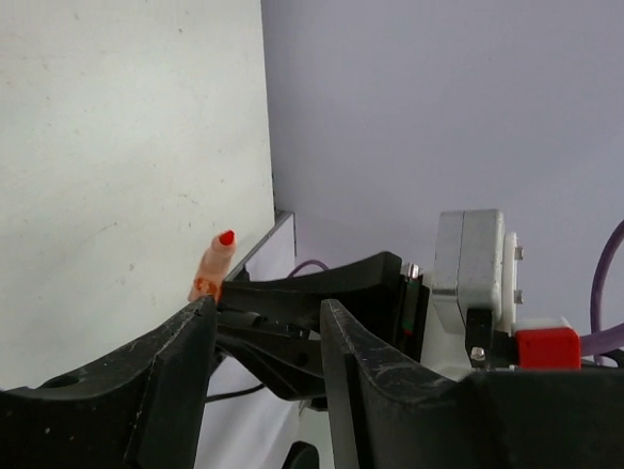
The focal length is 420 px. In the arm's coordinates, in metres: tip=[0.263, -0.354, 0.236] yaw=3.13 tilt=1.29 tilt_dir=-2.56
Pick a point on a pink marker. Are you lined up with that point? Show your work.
Pink marker: pixel (206, 278)
Going straight down, the gripper lands: left of the image
Gap right in the image ≈ 0.036 m
Gap up in the image ≈ -0.008 m
Image right, in the arm's axes = (cos(yaw), sin(yaw)) = (cos(3.13), sin(3.13)) = (-1.000, 0.012)
Image up, in the arm's axes = (-sin(yaw), cos(yaw)) = (-0.012, -1.000)
Move = gap right · image right + gap up · image up = 0.036 · (-1.000, 0.012) + (-0.008) · (-0.012, -1.000) = (-0.036, 0.008) m
Goal = tip + move = (0.263, -0.354) + (-0.036, 0.008) = (0.227, -0.346) m
Length of the move = √((-0.036)² + 0.008²) = 0.037 m
Lined up (within 0.02 m)? 0.037 ≥ 0.02, so no
